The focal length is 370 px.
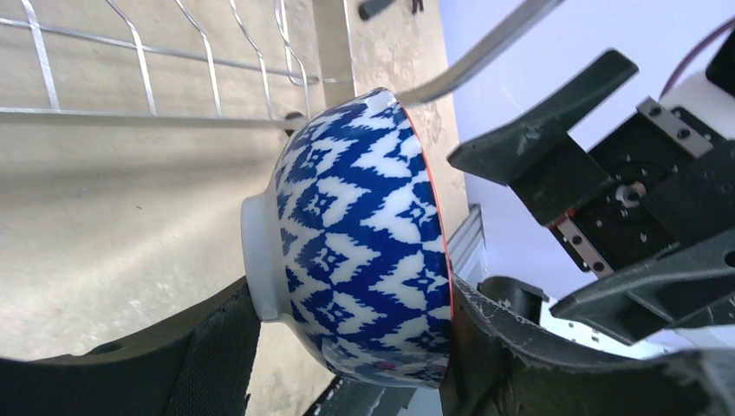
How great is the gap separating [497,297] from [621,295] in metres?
0.299

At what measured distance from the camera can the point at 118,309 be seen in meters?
0.207

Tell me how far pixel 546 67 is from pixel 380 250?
0.627m

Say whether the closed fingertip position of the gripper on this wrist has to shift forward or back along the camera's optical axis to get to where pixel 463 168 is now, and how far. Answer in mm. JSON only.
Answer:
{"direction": "forward", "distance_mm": 70}

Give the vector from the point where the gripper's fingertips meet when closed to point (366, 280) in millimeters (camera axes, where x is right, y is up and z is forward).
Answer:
(6, 7, -52)

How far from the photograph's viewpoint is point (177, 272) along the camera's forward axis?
23.6cm

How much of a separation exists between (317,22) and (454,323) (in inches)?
10.10

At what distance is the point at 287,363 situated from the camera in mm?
314

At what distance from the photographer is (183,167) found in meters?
0.240

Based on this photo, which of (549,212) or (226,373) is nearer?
(226,373)

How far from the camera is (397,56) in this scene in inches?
19.34

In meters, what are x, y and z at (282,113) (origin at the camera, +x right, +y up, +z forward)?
(-0.077, 0.083, 0.315)

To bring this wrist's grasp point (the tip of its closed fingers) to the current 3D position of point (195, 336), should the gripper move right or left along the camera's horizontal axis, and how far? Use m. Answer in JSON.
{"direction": "left", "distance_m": 0.031}

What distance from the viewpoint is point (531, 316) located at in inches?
17.44

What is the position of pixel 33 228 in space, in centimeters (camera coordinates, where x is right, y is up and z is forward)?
(-16.3, -0.8, 17.7)

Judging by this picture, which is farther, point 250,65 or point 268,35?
point 268,35

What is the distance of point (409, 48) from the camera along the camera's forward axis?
20.54 inches

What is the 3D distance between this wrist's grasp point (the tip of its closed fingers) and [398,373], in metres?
0.047

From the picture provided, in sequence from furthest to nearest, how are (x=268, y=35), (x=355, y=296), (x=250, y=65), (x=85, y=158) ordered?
(x=268, y=35)
(x=250, y=65)
(x=85, y=158)
(x=355, y=296)

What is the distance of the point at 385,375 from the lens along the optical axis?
11.2 centimetres

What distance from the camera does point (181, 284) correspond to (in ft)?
0.781

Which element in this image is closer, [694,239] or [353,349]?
[353,349]

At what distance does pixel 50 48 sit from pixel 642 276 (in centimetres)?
29.8

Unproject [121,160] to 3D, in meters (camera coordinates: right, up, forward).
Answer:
(-0.143, 0.029, 0.210)

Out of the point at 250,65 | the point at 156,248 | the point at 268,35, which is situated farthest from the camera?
the point at 268,35

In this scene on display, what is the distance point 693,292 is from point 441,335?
0.155 meters

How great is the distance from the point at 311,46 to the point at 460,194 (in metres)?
0.426
